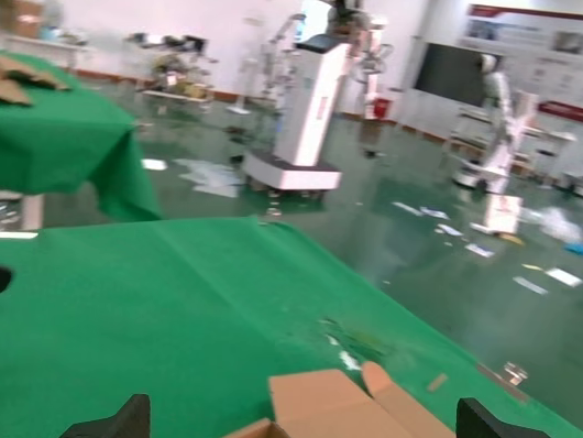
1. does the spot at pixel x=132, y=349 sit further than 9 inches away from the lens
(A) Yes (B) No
(A) Yes
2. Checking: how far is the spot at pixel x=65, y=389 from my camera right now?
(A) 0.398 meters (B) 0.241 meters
(A) 0.398 meters
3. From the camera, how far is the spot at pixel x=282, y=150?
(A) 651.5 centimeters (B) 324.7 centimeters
(B) 324.7 centimeters
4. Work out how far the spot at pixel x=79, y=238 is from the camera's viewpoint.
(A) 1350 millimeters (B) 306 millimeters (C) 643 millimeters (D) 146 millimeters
(C) 643 millimeters
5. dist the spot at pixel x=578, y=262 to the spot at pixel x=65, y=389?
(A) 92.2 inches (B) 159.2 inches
(B) 159.2 inches
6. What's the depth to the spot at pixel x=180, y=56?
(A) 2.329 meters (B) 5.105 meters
(B) 5.105 meters
